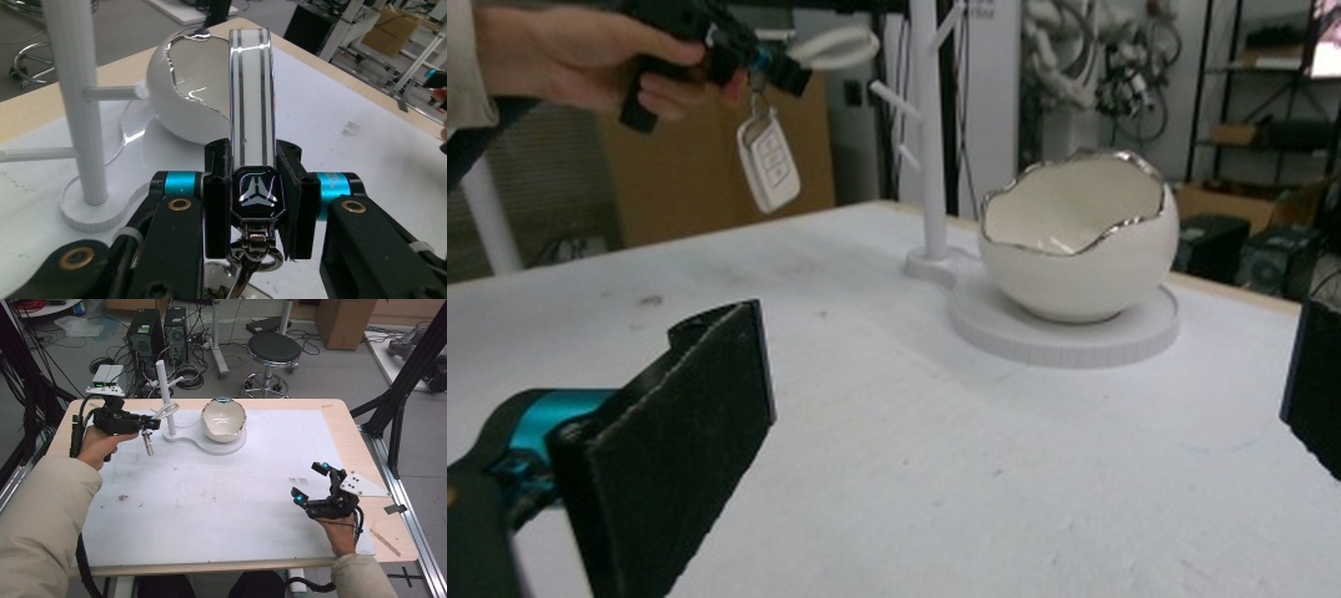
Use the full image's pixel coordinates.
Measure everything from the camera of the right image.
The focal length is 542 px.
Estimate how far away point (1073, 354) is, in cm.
33.2
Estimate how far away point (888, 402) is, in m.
0.305
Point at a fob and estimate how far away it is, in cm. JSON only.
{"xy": [768, 155], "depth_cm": 38.7}
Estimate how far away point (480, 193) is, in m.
1.635
